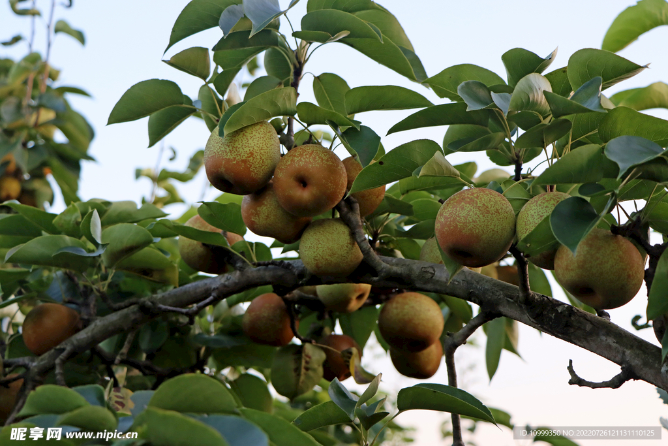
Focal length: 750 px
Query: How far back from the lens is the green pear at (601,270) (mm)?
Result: 598
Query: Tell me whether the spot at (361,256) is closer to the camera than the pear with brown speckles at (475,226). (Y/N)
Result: N
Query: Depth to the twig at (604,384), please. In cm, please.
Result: 61.7
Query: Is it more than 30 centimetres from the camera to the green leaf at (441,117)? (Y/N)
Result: Y
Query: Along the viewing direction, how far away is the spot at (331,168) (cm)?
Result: 69.5
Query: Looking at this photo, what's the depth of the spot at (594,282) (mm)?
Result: 603
